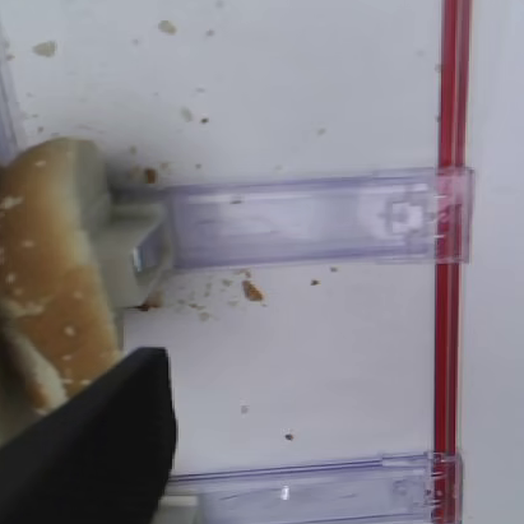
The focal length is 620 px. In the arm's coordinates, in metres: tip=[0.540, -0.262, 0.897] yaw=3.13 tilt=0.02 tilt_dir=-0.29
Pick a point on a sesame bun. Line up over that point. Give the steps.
Sesame bun: pixel (52, 200)
Spot straight below the gripper: (357, 189)
Error right in the picture ≈ -0.078 m
Error up in the picture ≈ 0.021 m
Picture right, in the arm's axes = (cos(yaw), sin(yaw)) = (cos(3.13), sin(3.13)) = (-1.000, 0.012)
Picture up, in the arm's axes = (-sin(yaw), cos(yaw)) = (-0.012, -1.000)
Move = error right × picture right + error up × picture up = -0.078 × (-1.000, 0.012) + 0.021 × (-0.012, -1.000) = (0.078, -0.022) m
New position = tip + move = (0.540, -0.262) + (0.078, -0.022) = (0.618, -0.284) m
Distance to move = √(0.078² + (-0.022)²) = 0.081 m
Lined up before the move (within 0.02 m)? 0.081 ≥ 0.02, so no
